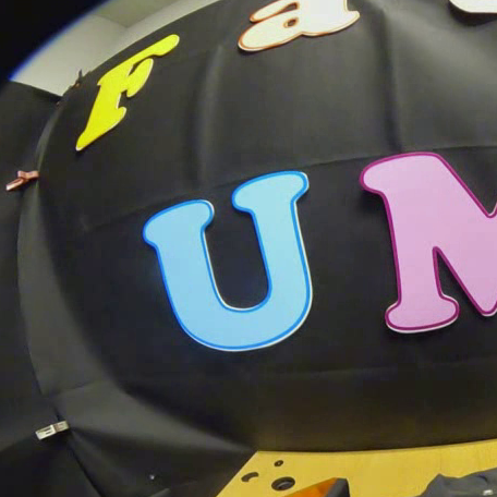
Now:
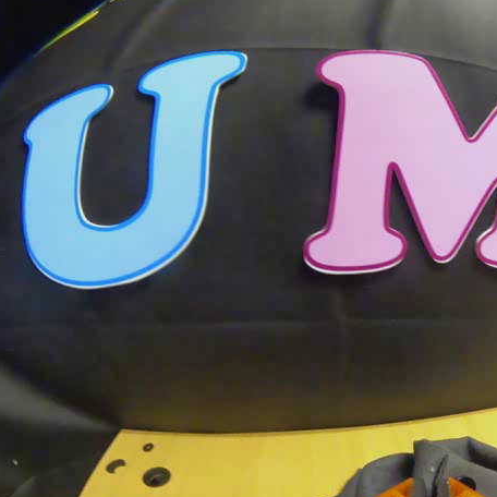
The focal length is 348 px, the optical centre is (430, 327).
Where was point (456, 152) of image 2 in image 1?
[481, 228]
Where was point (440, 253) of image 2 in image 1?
[486, 309]
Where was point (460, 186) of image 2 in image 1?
[491, 255]
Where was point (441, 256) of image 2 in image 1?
[487, 311]
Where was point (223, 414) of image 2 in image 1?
[339, 436]
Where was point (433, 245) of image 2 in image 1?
[479, 304]
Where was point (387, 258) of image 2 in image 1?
[446, 318]
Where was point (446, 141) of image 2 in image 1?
[472, 221]
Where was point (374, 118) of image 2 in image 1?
[413, 214]
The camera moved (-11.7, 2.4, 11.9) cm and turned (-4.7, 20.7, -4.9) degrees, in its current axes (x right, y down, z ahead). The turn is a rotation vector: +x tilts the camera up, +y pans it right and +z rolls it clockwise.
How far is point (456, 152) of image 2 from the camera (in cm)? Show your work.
Same point in image 1: (481, 228)
Lens distortion: too large to triangulate
Depth ≈ 36.3 cm
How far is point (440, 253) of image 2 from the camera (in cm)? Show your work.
Same point in image 1: (486, 309)
Lens distortion: too large to triangulate
Depth ≈ 42.6 cm
